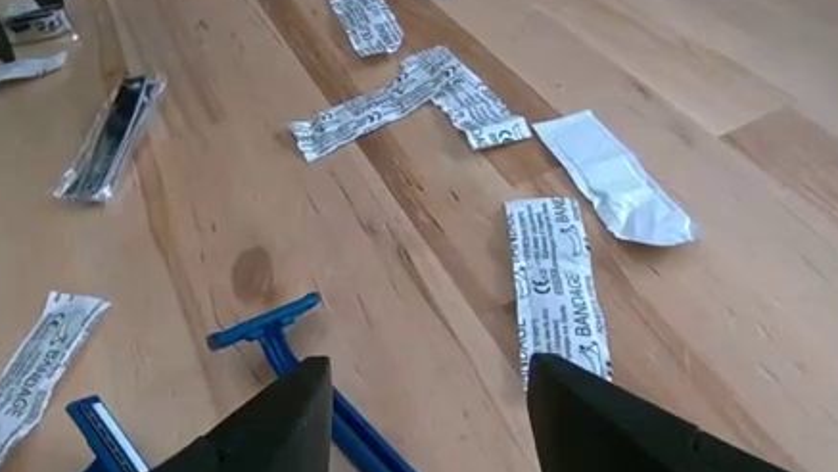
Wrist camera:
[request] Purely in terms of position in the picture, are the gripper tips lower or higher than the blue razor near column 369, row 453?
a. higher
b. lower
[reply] a. higher
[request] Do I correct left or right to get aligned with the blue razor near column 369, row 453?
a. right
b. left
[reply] b. left
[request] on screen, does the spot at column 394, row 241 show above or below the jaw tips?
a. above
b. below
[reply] a. above
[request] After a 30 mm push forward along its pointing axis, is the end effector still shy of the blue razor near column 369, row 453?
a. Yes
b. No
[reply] a. Yes
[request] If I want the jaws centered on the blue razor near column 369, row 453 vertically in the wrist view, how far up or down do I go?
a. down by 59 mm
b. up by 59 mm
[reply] a. down by 59 mm
